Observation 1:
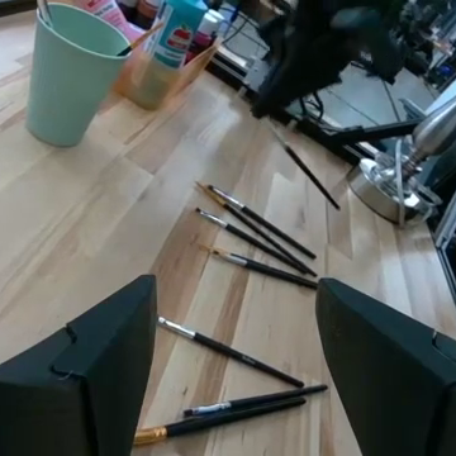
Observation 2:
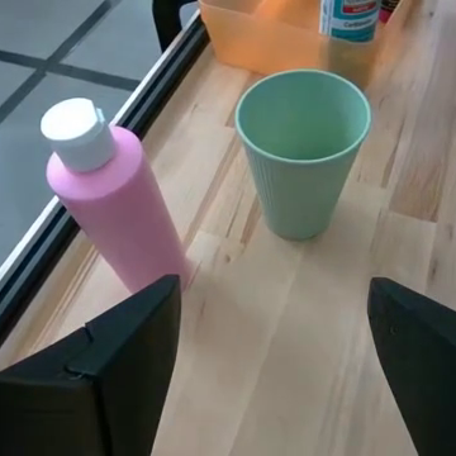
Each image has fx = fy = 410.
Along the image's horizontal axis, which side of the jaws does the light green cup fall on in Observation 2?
right
